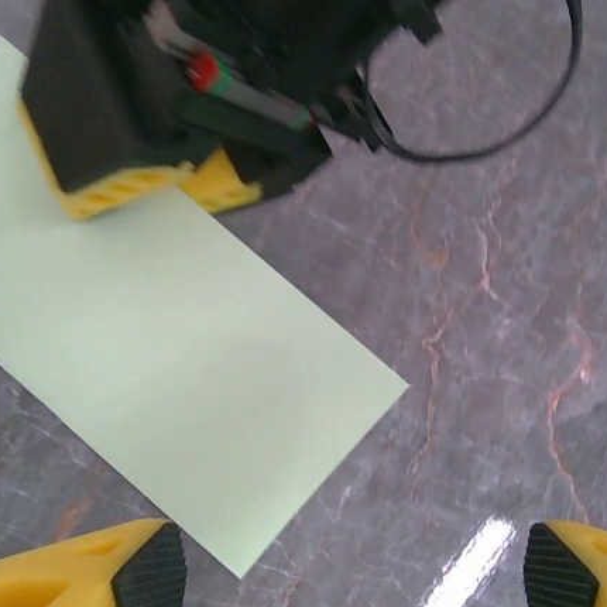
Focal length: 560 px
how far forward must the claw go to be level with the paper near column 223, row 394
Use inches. 4.8
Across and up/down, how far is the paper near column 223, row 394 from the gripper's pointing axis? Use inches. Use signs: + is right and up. [-2.1, -1.8]
